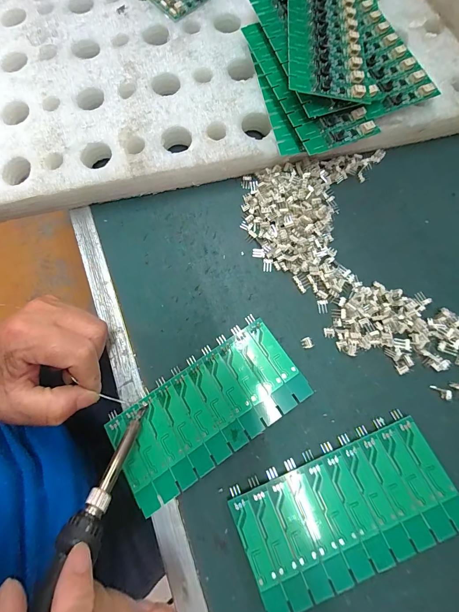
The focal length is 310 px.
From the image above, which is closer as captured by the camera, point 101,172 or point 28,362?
point 28,362

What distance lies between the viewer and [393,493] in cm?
24.0

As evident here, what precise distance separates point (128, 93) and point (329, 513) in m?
0.355

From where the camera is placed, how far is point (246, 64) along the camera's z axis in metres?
0.244

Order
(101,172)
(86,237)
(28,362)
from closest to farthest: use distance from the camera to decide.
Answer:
(28,362) → (101,172) → (86,237)

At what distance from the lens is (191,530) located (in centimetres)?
23.9

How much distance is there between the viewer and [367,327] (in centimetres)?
25.5

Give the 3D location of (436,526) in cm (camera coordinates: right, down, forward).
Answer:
(12.5, 13.0, 23.6)

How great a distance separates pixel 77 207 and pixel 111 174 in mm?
52

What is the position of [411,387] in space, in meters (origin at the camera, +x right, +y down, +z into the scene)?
(0.130, 0.053, 0.256)

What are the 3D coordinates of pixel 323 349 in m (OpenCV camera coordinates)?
(0.070, 0.029, 0.256)

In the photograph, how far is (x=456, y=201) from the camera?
27.8cm

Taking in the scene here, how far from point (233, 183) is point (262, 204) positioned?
4.0 cm

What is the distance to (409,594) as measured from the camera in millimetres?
243

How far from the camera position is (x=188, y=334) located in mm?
252

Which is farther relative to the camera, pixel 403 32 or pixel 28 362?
pixel 403 32

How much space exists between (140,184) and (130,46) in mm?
142

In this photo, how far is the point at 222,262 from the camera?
0.261 meters

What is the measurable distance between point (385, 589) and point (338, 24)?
40.5 cm

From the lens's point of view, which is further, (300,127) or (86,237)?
(86,237)

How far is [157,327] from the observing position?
9.89 inches

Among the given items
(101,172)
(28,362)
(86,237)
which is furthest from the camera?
(86,237)

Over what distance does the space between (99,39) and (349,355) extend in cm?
36.1
